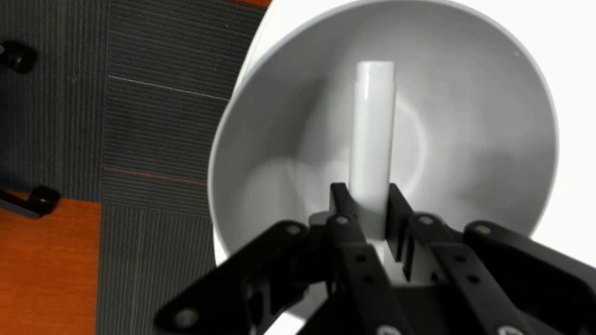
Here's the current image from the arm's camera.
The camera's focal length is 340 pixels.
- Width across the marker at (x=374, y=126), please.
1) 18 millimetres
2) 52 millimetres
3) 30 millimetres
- 1)
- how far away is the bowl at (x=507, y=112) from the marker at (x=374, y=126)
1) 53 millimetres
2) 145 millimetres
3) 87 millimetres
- 3)
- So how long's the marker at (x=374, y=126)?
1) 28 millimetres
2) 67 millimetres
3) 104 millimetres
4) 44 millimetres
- 2)
